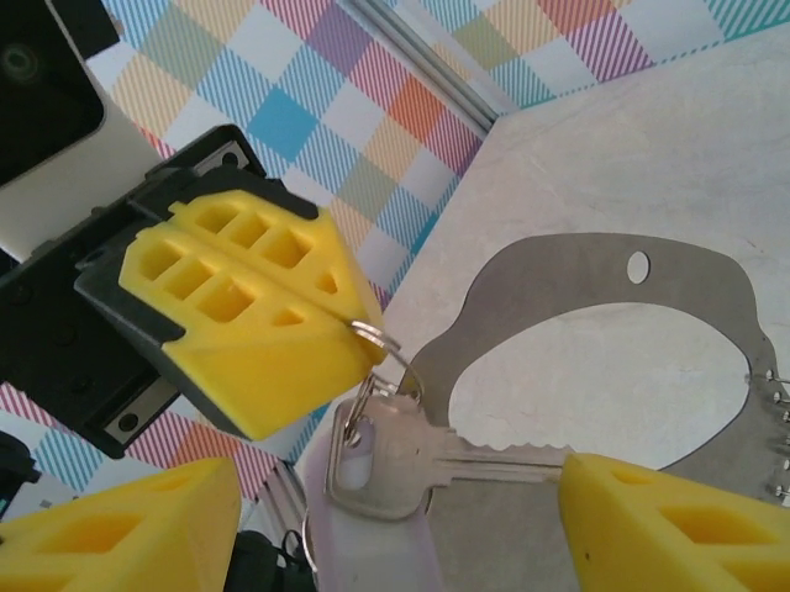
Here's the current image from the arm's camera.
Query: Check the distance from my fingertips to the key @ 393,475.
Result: 4 millimeters
